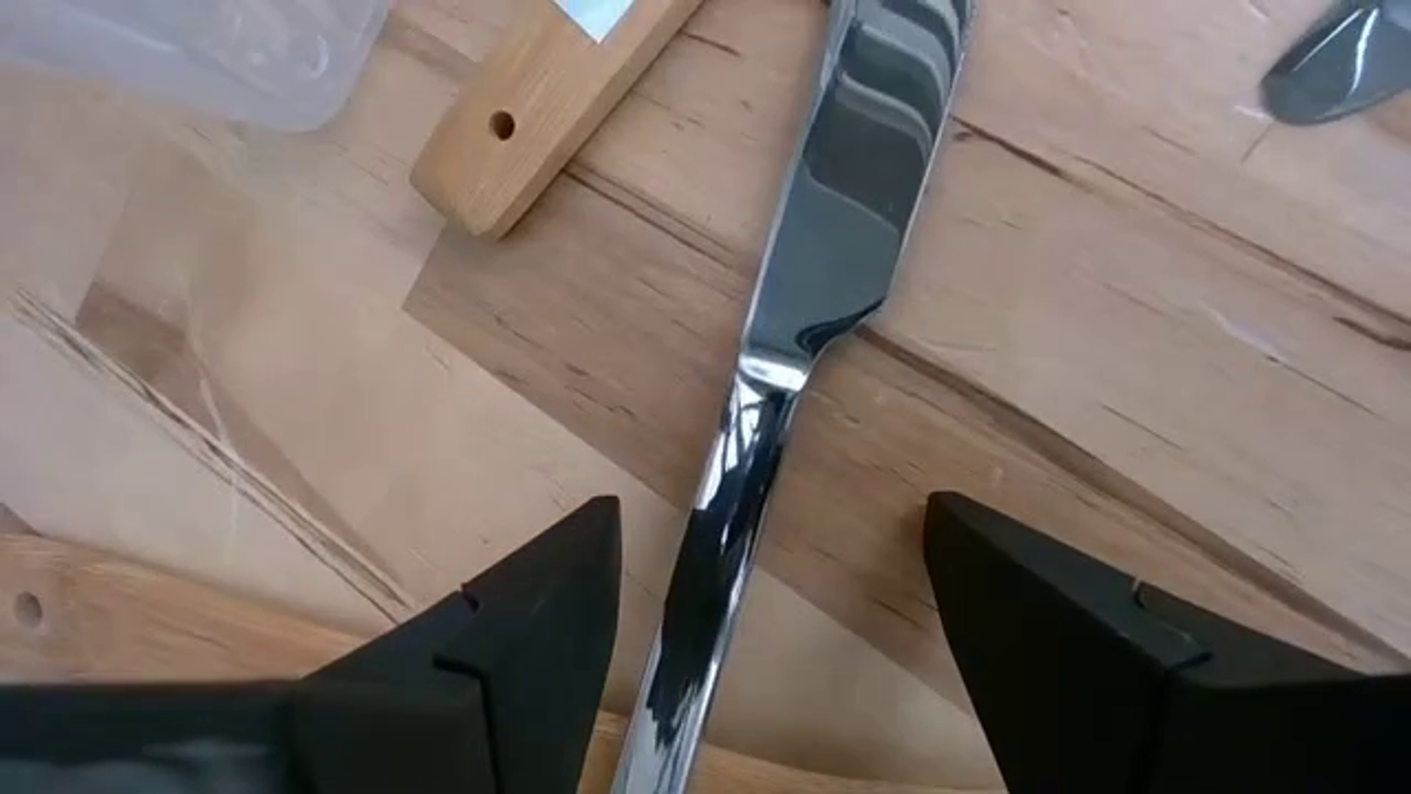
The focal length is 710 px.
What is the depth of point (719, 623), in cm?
10.9
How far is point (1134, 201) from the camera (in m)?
0.095
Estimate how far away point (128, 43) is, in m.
0.131
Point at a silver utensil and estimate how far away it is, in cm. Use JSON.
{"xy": [1345, 69], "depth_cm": 8.8}
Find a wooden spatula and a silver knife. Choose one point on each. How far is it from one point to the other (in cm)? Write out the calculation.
Wooden spatula: at (541, 95), depth ≈ 11.0 cm
Silver knife: at (854, 184), depth ≈ 10.1 cm
Difference across the image ≈ 4.9 cm
Depth difference = 11.0 - 10.1 = 0.9 cm
Straight-line distance = √(difference across the image² + depth difference²) = √(4.9² + 0.9²) = 5.0 cm
